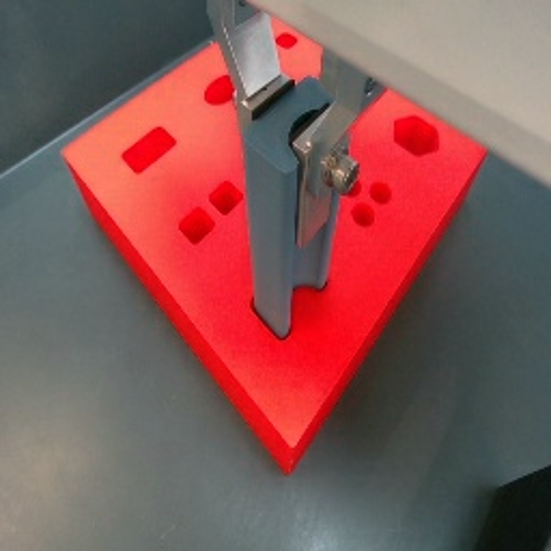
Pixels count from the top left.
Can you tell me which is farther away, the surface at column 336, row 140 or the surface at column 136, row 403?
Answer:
My answer is the surface at column 136, row 403.
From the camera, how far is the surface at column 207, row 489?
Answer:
190 millimetres, roughly.
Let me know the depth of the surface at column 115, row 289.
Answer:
249 millimetres, roughly.
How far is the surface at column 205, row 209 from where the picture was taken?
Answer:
It's roughly 215 millimetres from the lens.
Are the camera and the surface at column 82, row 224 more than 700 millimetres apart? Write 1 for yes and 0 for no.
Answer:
0
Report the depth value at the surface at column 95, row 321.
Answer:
Looks like 237 millimetres.
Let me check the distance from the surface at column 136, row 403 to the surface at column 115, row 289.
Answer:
I get 72 millimetres.
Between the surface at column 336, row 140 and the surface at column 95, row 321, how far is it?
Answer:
About 200 millimetres, straight-line.
